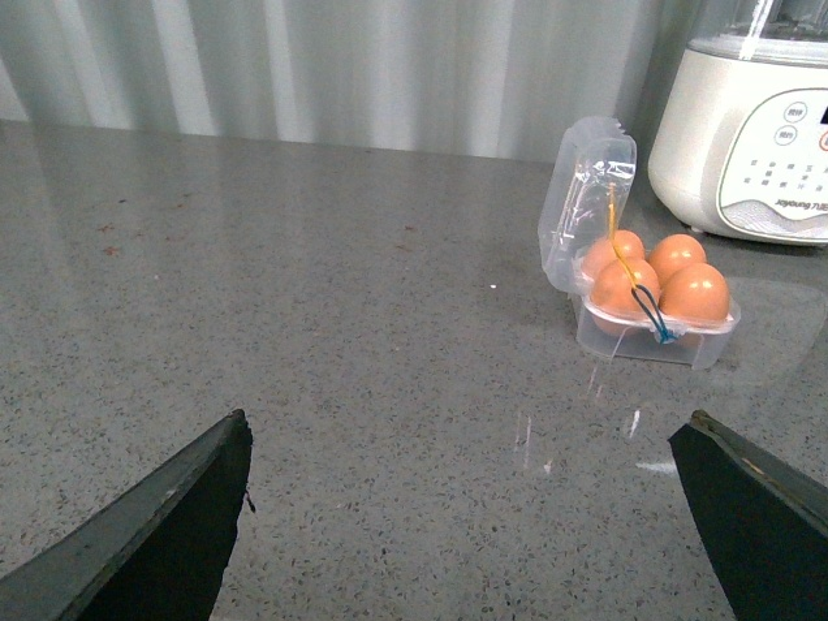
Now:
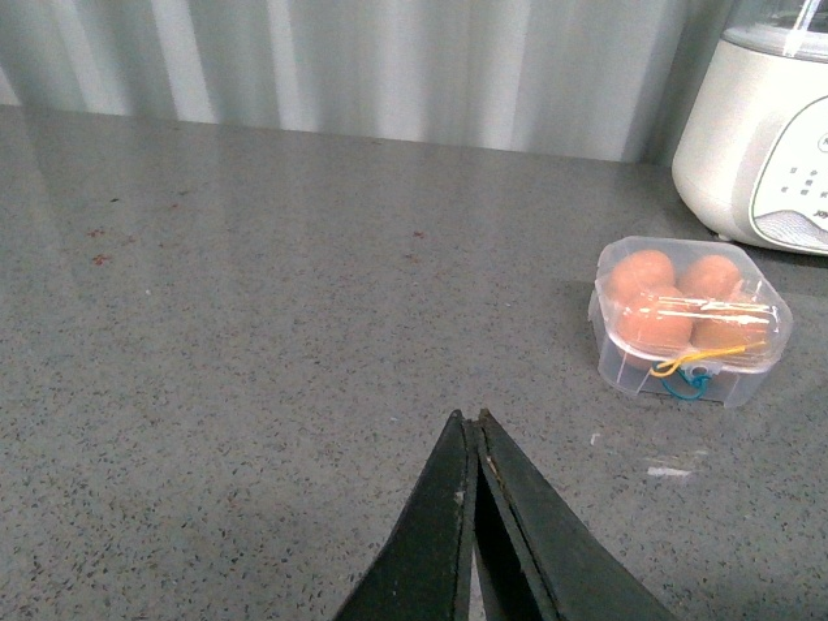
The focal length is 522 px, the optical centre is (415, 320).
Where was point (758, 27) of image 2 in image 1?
[718, 37]
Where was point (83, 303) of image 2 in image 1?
[96, 287]
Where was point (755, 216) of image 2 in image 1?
[722, 206]
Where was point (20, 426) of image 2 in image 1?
[41, 387]
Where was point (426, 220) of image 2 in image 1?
[417, 217]
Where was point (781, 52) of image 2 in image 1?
[738, 56]
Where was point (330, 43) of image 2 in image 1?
[325, 58]
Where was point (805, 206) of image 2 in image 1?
[766, 195]
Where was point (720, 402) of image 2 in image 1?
[689, 365]
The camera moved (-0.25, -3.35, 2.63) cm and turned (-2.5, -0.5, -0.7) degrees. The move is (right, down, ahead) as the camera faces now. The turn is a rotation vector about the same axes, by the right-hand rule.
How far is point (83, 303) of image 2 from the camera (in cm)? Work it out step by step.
Match in image 1: (96, 287)
Lens distortion: small
With the camera's turn undone = (96, 287) rotated by (2.5, 0.5, 0.7) degrees = (102, 260)
Parallax in y = 260 - 303 = -43 px
Pixels from centre = 260 - 320 = -60 px
Depth = (focal length · move down - pixels from centre · move ahead) / parallax = (522 · (-3.35) - (-60) · 2.63) / (-43) = (-1748.7 - (-157.8)) / (-43) = -1590.9 / (-43) = 37.0 cm
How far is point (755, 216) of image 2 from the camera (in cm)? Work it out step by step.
Match in image 1: (722, 206)
Lens distortion: small
With the camera's turn undone = (722, 206) rotated by (2.5, 0.5, 0.7) degrees = (733, 185)
Parallax in y = 185 - 216 = -31 px
Pixels from centre = 185 - 320 = -135 px
Depth = (focal length · move down - pixels from centre · move ahead) / parallax = (522 · (-3.35) - (-135) · 2.63) / (-31) = (-1748.7 - (-355.05)) / (-31) = -1393.65 / (-31) = 45.0 cm
